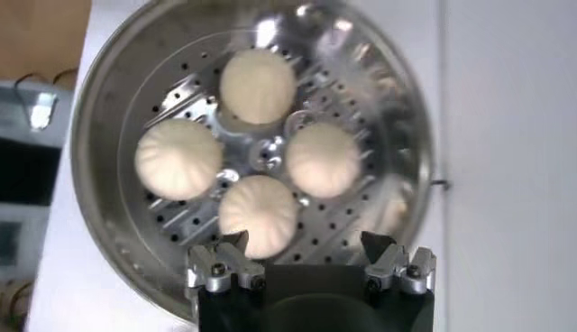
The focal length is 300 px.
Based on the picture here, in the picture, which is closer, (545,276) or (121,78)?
(121,78)

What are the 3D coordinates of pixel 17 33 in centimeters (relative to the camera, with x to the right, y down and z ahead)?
(-101.0, -49.1, 108.4)

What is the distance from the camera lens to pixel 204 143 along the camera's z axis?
263mm

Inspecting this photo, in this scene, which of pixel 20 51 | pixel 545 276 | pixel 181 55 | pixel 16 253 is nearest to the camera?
pixel 181 55

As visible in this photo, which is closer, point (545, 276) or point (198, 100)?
point (198, 100)

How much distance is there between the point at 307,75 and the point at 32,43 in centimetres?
128.6

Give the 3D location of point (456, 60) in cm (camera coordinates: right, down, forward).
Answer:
(30.8, -19.9, 54.8)

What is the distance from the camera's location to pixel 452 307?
47.8cm

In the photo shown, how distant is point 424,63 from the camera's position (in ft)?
1.79

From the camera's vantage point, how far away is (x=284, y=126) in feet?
1.05

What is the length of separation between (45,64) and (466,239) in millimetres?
1436

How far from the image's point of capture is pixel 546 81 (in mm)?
585

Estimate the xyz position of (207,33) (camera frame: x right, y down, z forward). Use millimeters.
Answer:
(-88, -140, 308)

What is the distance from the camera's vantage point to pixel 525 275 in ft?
1.68

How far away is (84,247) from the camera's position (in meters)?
0.40

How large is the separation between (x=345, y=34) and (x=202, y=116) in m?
0.17

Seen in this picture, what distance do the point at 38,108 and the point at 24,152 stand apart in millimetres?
202

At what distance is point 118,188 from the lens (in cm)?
26.6

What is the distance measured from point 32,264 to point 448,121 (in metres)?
1.10

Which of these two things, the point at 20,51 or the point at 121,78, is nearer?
the point at 121,78

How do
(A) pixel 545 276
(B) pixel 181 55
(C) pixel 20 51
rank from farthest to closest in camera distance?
1. (C) pixel 20 51
2. (A) pixel 545 276
3. (B) pixel 181 55

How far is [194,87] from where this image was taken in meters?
0.31

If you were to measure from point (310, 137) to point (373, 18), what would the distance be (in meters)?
0.37
